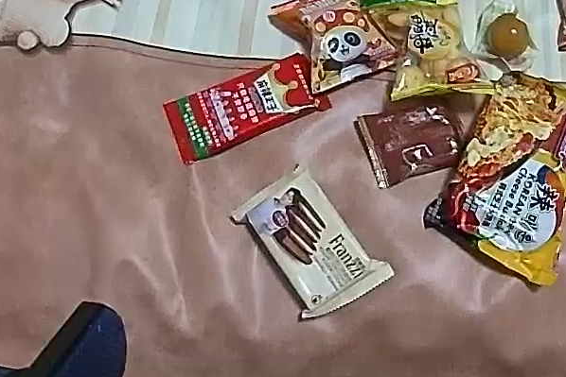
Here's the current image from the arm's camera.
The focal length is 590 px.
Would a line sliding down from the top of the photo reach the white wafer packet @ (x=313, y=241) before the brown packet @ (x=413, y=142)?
no
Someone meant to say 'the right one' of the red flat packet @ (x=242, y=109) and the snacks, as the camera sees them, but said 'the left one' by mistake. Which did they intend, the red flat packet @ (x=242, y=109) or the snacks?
the snacks
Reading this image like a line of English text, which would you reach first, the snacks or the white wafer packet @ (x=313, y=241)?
the white wafer packet
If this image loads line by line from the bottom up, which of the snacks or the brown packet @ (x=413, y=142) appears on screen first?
the brown packet
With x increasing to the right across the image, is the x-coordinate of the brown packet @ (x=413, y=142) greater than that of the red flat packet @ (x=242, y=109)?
yes
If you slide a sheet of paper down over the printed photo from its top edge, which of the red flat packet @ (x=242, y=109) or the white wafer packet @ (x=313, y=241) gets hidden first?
the red flat packet
